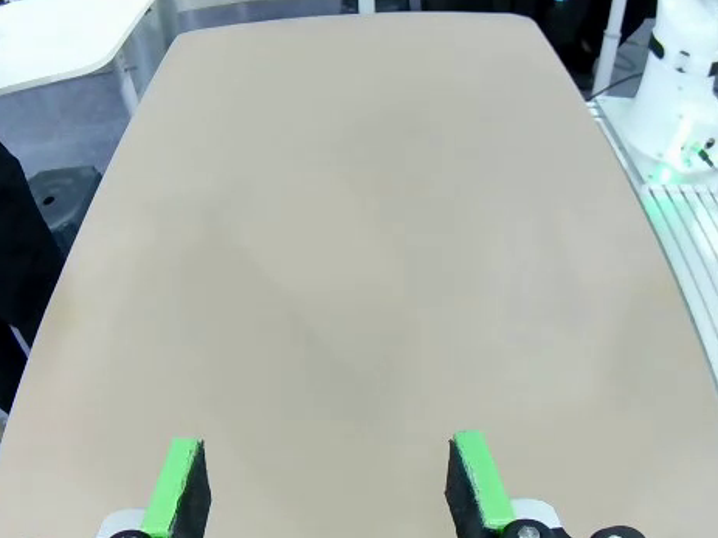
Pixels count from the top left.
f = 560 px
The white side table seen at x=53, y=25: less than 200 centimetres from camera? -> Yep.
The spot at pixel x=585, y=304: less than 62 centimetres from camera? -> Yep.
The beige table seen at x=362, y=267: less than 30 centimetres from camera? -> Nope.
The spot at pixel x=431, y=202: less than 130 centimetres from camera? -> Yep.
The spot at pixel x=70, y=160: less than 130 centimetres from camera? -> Nope.
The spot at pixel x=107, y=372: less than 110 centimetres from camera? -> Yep.
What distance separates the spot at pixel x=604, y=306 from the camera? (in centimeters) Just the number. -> 45.8
